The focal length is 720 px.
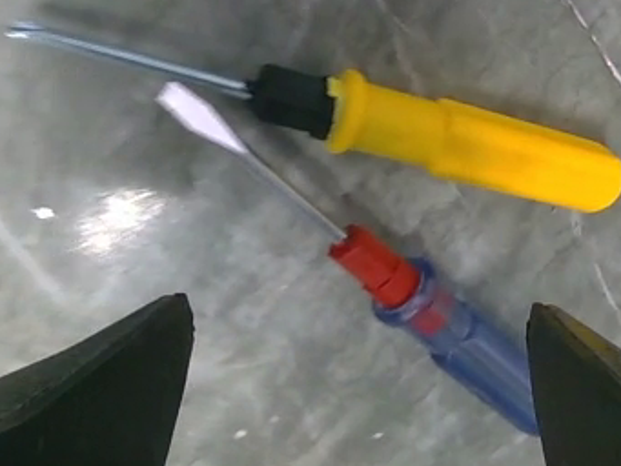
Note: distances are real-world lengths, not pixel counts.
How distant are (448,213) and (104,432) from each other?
11.3cm

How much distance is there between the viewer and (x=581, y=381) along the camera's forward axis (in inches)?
4.18

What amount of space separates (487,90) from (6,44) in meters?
0.109

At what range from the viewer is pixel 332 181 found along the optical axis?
18.2 cm

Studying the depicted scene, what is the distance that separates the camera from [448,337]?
0.191 m

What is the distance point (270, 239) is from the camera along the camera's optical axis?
188 millimetres

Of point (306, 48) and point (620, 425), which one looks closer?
point (620, 425)

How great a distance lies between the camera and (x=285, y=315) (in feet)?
0.659

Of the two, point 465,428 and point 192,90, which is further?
point 465,428

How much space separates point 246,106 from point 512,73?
0.218 feet

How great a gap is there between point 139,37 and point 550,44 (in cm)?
9.8

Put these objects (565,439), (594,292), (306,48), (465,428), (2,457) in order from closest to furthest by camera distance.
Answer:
1. (2,457)
2. (565,439)
3. (306,48)
4. (594,292)
5. (465,428)

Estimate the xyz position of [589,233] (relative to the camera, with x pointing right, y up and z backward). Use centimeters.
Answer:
(8.2, 0.0, -20.3)

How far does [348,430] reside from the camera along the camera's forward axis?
0.745 ft

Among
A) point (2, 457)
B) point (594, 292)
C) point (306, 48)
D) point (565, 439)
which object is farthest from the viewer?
point (594, 292)

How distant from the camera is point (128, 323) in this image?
12.9 cm

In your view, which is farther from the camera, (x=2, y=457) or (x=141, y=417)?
(x=141, y=417)

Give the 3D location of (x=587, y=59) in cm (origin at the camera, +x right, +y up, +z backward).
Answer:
(7.1, 4.4, -17.5)

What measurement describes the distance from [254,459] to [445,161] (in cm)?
11.8

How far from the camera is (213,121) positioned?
15.6 cm

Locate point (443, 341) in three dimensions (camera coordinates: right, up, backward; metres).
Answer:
(0.036, -0.030, -0.192)

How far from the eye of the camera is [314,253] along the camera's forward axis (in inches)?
7.57

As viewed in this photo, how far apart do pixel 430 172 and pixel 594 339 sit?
66 mm
